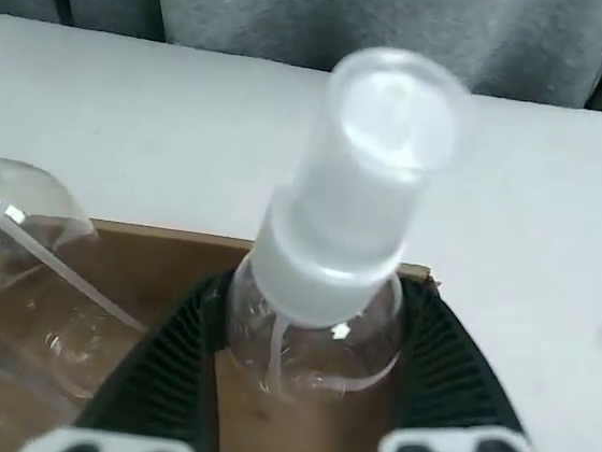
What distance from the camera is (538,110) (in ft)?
1.01

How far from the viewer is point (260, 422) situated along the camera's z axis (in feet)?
0.59

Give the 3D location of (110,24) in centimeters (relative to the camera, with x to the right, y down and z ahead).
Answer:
(-14.3, -15.1, 37.3)

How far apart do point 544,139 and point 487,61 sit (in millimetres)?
65

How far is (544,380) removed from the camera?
19.5 centimetres

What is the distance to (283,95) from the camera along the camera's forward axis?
303mm

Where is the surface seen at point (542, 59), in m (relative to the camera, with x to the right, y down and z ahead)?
(0.154, -0.106, 0.310)

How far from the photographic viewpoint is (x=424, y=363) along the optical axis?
0.10 m

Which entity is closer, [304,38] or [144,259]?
[144,259]

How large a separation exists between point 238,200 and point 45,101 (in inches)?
5.51

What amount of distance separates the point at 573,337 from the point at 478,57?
18.9 cm

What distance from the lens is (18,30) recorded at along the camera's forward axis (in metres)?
0.34

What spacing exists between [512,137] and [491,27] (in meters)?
0.07

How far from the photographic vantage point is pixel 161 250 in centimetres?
17.1

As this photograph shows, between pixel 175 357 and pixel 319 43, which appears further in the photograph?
pixel 319 43

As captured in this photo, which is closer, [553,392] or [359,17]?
[553,392]

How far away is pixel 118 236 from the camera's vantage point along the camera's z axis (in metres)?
0.17

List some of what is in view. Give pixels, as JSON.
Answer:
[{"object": "clear bottle", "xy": [315, 357]}]
